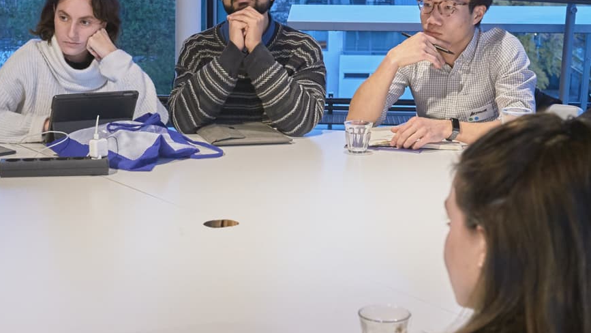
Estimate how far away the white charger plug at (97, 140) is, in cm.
311.5
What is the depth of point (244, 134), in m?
3.52
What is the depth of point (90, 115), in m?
3.29
